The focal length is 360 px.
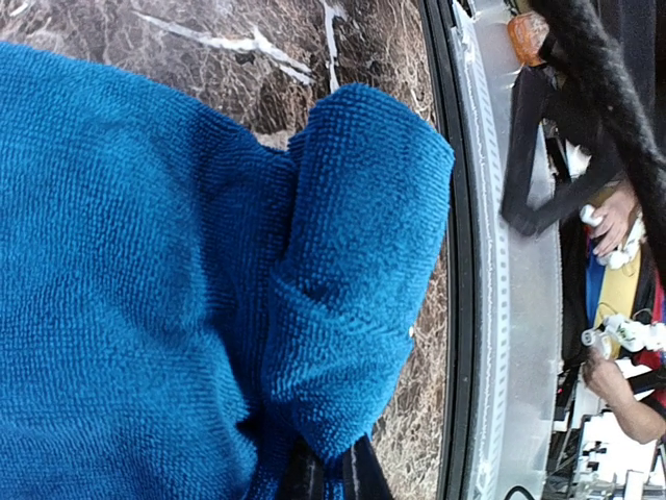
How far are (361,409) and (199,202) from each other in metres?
0.062

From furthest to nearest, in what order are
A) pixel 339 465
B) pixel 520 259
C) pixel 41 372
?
1. pixel 520 259
2. pixel 339 465
3. pixel 41 372

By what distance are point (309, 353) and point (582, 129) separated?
0.474 feet

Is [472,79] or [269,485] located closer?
[269,485]

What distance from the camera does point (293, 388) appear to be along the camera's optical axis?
74 millimetres

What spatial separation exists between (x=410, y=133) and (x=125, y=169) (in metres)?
0.062

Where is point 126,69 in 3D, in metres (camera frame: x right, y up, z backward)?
(-0.054, 0.050, -0.079)

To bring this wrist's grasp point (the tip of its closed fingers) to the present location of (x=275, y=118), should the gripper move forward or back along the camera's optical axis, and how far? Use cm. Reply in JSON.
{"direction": "forward", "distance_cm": 2.4}

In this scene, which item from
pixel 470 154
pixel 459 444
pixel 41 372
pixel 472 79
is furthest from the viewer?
pixel 472 79

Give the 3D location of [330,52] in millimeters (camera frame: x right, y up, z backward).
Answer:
(3, 87, -141)

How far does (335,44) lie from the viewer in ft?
0.473

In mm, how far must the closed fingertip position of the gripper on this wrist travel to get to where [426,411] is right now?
104

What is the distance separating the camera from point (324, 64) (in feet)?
0.449

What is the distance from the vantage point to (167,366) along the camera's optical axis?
0.234 ft

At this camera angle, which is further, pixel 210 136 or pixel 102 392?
pixel 210 136

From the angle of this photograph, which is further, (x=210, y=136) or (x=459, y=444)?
(x=459, y=444)

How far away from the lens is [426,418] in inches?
6.88

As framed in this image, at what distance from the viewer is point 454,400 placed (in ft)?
0.661

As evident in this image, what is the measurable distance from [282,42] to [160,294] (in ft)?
0.340

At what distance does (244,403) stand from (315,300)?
34 millimetres

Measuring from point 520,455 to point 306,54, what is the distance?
45.5 centimetres

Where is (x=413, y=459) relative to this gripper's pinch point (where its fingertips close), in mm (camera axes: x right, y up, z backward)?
(45, -57, -72)

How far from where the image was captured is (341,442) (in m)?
0.074

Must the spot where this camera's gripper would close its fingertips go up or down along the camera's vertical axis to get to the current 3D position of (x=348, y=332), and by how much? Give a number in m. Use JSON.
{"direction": "up", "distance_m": 0.037}

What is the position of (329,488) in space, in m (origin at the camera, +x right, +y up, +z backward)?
(0.001, -0.057, -0.073)

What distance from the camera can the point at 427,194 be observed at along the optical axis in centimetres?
7.5

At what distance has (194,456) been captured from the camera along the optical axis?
0.069 metres
